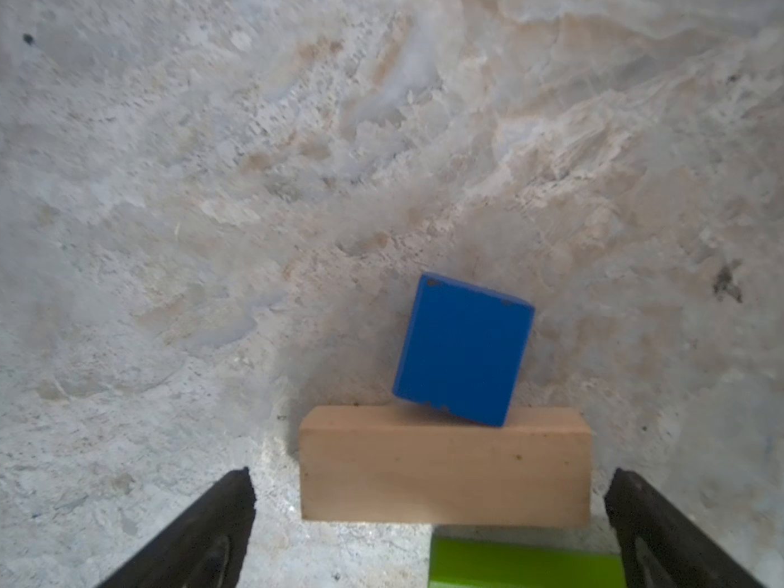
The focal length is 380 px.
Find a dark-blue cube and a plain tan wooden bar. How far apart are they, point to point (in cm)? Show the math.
Dark-blue cube: pixel (467, 335), depth ≈ 9.5 cm
Plain tan wooden bar: pixel (397, 463), depth ≈ 9.9 cm
Offset in the image plane ≈ 3.7 cm
Depth offset = 9.9 - 9.5 = 0.4 cm
Straight-line distance = √(offset in the image plane² + depth offset²) = √(3.7² + 0.4²) = 3.7 cm
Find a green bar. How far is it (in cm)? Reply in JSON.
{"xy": [464, 563], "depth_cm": 10.8}
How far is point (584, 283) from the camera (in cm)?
10.7
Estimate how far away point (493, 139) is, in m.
0.10
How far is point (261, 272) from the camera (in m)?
0.11
